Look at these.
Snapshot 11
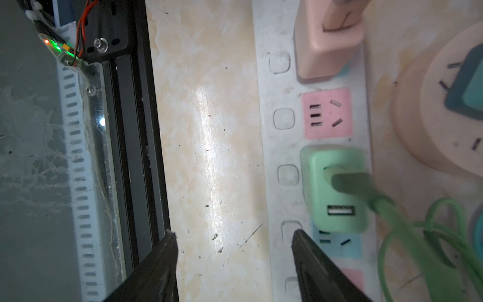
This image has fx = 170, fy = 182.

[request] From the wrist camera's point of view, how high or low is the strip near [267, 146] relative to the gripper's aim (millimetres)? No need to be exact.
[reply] Up by 24 millimeters
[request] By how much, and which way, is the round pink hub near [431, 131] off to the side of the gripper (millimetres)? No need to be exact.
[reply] Right by 136 millimeters
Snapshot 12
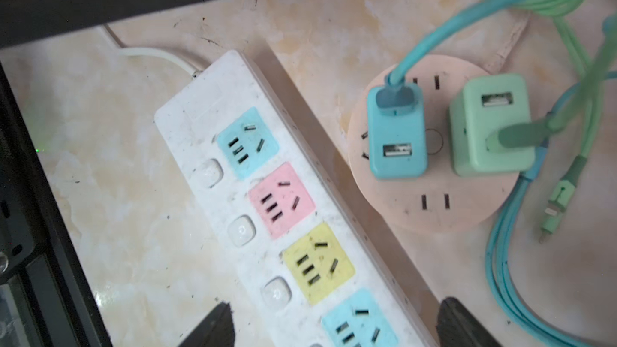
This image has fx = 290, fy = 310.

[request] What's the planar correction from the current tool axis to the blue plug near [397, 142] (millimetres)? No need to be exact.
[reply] Right by 30 millimeters, then up by 32 millimeters
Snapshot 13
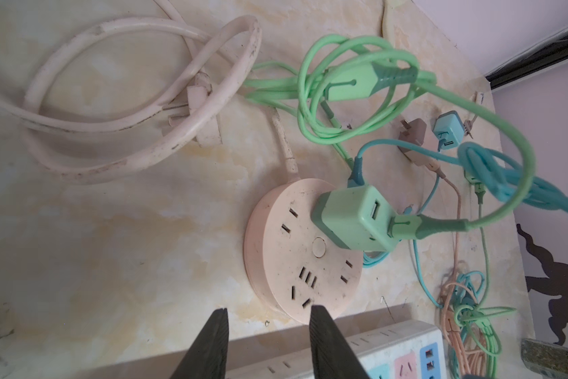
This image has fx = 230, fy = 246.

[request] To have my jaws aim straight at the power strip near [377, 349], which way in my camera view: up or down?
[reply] Down
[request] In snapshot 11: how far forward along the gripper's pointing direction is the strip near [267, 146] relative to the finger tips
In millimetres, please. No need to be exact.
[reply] About 60 millimeters
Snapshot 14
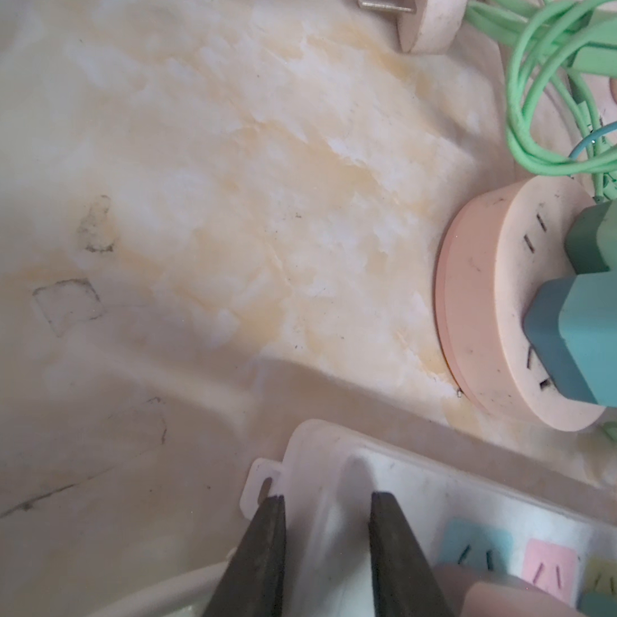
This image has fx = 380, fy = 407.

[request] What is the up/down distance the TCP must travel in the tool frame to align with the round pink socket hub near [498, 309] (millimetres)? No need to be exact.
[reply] Up by 26 millimeters
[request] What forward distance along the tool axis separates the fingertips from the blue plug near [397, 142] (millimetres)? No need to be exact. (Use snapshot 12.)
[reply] About 57 millimeters
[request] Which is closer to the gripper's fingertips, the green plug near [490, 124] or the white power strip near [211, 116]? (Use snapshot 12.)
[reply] The green plug
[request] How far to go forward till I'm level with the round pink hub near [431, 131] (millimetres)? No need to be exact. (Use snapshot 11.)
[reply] About 44 millimeters
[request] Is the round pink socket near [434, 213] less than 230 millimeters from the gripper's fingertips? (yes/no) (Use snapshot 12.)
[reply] Yes
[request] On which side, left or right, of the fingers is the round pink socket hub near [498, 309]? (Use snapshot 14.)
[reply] Right
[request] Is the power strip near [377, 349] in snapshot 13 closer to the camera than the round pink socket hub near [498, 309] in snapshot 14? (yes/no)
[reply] No
